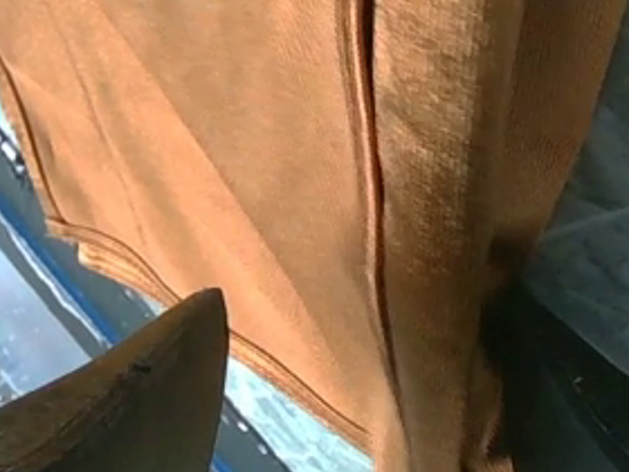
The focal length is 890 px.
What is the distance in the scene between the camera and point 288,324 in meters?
0.216

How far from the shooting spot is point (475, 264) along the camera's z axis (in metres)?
0.116

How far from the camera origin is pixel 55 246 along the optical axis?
375 mm

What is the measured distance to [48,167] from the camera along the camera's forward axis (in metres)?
0.303

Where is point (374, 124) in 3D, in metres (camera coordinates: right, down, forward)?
(0.008, -0.014, 0.109)

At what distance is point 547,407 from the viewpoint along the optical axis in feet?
0.353

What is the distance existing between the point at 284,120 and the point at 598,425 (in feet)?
0.278

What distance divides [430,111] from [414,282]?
2.9 centimetres

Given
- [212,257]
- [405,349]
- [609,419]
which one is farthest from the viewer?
[212,257]

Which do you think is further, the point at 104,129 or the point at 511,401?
the point at 104,129

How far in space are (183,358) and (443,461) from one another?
0.147 ft

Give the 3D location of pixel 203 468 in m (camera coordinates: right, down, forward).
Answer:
(-0.017, 0.036, 0.140)

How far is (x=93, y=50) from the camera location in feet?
0.717

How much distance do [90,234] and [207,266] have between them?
3.22 inches

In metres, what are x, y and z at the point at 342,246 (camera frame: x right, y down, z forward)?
(0.005, 0.002, 0.159)

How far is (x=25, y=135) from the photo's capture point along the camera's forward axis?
0.299m

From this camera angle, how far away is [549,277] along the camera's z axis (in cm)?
13.7

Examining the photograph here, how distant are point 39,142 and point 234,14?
0.541ft

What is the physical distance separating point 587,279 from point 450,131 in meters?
0.042

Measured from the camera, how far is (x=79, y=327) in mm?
408

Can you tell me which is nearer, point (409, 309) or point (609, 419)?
point (609, 419)

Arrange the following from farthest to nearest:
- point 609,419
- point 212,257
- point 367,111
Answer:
point 212,257 → point 367,111 → point 609,419

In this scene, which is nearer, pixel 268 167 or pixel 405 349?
pixel 405 349
